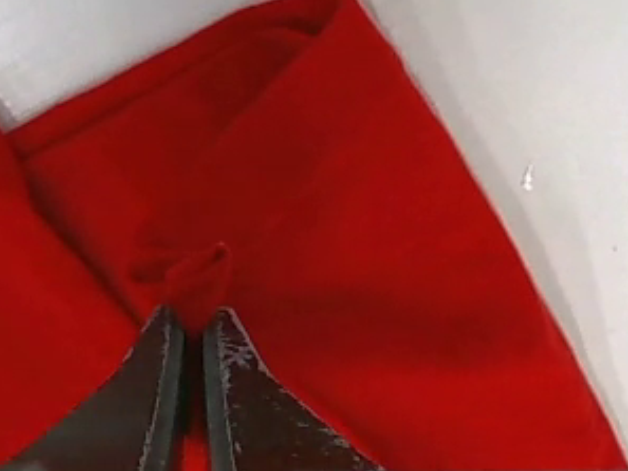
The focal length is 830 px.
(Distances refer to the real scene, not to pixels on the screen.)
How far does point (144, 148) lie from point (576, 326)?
12.2cm

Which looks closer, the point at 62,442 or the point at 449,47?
the point at 62,442

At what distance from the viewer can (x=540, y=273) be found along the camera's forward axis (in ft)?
0.727

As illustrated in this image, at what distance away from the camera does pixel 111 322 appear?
0.201 meters

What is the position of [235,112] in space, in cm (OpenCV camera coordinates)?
(-1.8, -2.7, 18.7)

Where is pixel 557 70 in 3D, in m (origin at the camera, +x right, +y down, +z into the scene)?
(0.054, -0.037, 0.199)

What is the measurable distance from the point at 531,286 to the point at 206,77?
0.303ft

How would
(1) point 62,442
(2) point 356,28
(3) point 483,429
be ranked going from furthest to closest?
1. (3) point 483,429
2. (2) point 356,28
3. (1) point 62,442

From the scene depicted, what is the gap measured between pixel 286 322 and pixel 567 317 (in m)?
0.077

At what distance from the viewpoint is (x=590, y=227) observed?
0.716 feet

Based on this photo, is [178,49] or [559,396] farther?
[559,396]

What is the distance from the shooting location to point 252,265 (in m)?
0.195

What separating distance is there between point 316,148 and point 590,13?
0.219ft

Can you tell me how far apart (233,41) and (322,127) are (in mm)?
27

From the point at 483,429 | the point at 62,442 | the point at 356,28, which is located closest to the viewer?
the point at 62,442

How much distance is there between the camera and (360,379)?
8.33 inches

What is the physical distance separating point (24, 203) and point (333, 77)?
2.96 inches

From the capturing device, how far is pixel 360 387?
8.36 inches

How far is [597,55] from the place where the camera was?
0.199 meters

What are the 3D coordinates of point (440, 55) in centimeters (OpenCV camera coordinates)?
(2.8, -4.0, 19.3)

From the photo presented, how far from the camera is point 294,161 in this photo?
0.188m

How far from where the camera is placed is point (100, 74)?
18.4 cm

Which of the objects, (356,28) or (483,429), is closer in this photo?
(356,28)
